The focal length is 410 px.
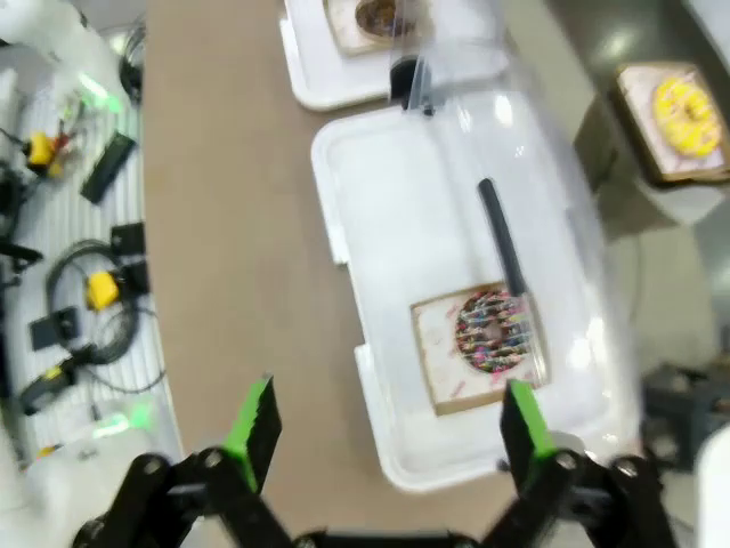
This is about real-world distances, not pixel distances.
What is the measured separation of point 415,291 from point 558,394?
0.22 m

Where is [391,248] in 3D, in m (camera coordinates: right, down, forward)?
(0.025, -0.042, 0.502)

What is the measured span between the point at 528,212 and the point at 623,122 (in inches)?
7.63

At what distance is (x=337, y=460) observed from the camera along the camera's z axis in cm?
46.9

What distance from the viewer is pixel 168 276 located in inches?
20.21

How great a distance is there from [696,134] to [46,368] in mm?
1071

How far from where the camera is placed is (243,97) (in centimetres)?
54.6

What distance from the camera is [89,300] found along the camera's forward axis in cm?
65.7

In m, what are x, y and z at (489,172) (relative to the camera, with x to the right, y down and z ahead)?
(0.154, -0.142, 0.510)

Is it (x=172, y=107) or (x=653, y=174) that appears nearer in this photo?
(x=653, y=174)

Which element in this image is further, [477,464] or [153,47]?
[153,47]

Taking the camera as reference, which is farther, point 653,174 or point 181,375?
point 181,375

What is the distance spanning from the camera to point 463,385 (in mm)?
472

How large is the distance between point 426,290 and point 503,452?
21.7 cm

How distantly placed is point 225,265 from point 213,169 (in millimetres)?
139

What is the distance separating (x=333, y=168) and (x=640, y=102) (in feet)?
1.20

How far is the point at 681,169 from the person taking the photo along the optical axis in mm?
288

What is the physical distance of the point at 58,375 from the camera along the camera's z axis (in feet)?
1.98

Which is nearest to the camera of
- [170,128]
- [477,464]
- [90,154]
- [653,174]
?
[653,174]

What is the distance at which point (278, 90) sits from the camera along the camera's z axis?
21.42 inches

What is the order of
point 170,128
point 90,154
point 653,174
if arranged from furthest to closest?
1. point 90,154
2. point 170,128
3. point 653,174

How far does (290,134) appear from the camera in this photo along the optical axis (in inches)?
21.02

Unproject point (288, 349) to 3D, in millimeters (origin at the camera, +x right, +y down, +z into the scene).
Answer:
(-101, 82, 493)
